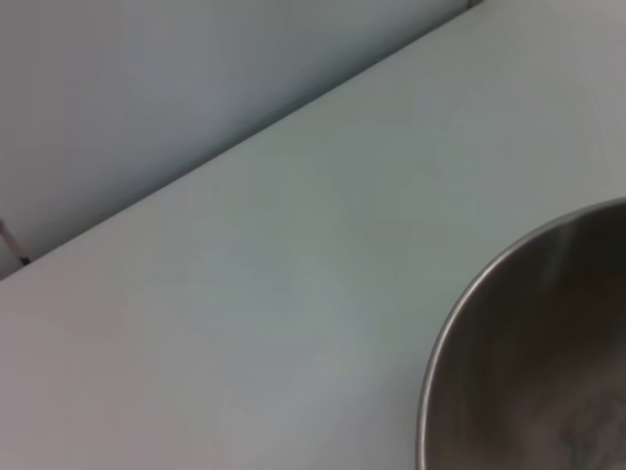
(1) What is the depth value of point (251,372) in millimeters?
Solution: 287 millimeters.
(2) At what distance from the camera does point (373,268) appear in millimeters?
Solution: 320 millimeters.
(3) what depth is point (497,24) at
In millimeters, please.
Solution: 452 millimeters.
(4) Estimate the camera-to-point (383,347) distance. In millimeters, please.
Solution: 290 millimeters.
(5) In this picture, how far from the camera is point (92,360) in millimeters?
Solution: 298 millimeters.
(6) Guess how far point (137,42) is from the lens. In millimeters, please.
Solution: 315 millimeters.
